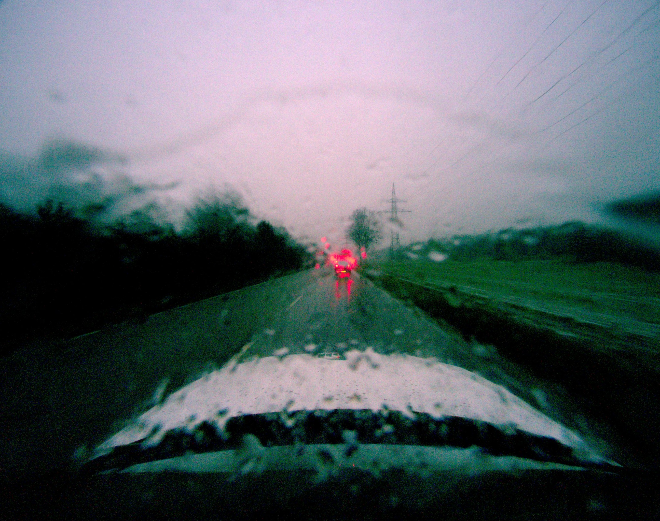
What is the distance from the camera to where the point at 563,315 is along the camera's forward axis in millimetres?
11664

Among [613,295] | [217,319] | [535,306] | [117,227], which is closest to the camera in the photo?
[217,319]

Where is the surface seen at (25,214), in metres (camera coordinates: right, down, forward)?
(-10.50, -1.51, 8.39)

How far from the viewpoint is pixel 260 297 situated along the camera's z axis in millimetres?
10506

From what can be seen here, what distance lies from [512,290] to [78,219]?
2983 centimetres

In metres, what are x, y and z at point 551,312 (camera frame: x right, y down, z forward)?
(12.22, 2.99, 13.90)

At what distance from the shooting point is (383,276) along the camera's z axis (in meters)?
20.1

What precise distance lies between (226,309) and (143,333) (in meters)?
2.67

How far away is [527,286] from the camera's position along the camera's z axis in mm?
24958

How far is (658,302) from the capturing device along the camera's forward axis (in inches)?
623

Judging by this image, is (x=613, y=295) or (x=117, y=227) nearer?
(x=117, y=227)

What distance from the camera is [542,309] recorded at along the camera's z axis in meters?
14.5

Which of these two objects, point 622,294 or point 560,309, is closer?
point 560,309

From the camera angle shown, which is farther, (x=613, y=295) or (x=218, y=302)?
(x=613, y=295)

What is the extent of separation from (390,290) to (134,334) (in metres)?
10.1

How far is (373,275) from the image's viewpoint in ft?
74.5

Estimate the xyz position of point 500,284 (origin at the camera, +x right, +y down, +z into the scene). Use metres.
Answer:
(18.76, 2.81, 27.98)

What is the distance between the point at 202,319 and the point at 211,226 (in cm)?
2042

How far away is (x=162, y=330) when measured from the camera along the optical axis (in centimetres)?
575

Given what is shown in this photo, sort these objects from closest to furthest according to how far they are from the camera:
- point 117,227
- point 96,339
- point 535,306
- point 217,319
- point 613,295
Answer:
point 96,339 < point 217,319 < point 117,227 < point 535,306 < point 613,295

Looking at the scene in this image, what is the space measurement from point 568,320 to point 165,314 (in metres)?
16.0

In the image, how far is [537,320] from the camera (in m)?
10.8

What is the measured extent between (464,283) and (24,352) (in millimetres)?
32794
